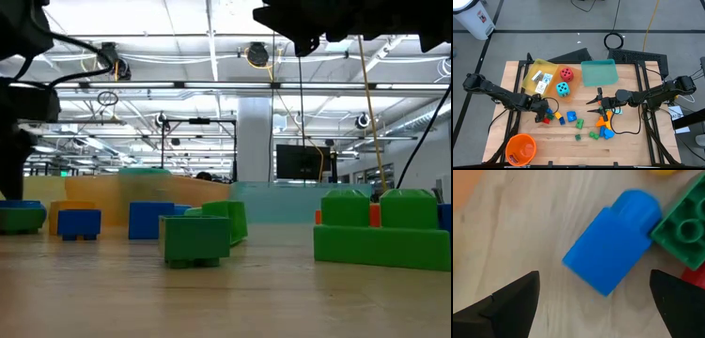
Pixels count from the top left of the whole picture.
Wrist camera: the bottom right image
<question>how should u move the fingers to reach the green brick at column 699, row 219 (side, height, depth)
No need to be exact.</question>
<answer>Right by 6 cm / up by 3 cm / forward by 1 cm</answer>
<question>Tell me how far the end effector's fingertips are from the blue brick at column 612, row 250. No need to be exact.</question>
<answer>Approx. 2 cm</answer>
